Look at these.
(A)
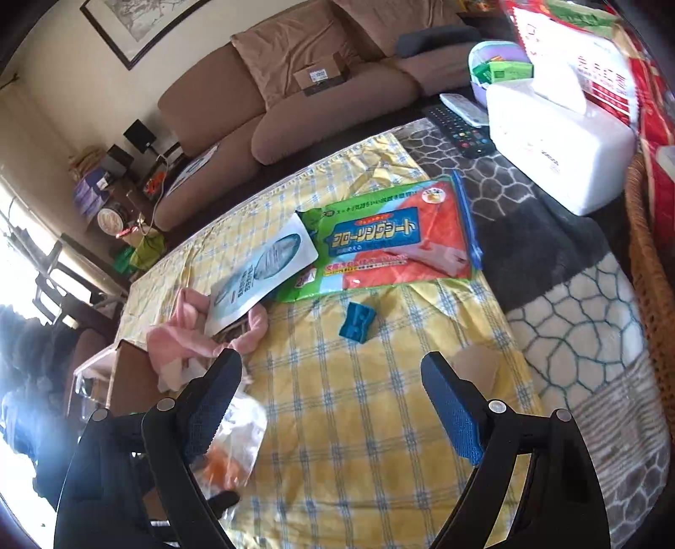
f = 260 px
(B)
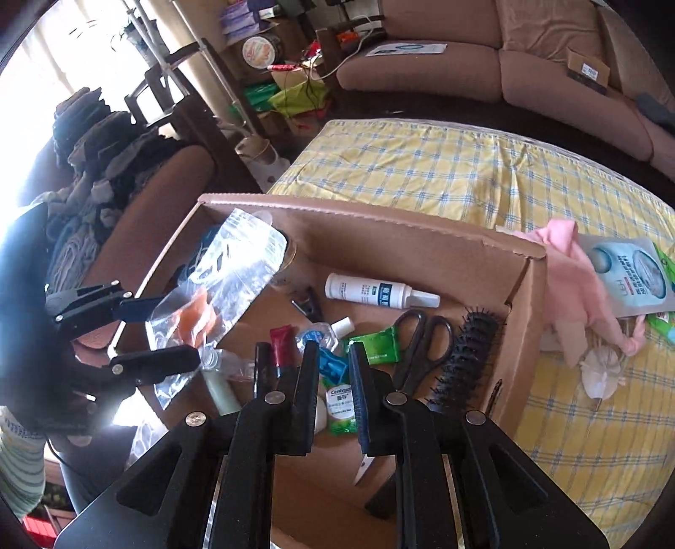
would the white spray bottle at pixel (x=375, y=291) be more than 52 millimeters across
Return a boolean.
false
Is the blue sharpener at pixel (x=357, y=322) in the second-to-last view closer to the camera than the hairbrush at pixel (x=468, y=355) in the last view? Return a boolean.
false
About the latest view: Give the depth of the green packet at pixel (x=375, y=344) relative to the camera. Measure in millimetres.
roughly 215 millimeters
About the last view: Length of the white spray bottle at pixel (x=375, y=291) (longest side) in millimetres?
roughly 106 millimeters
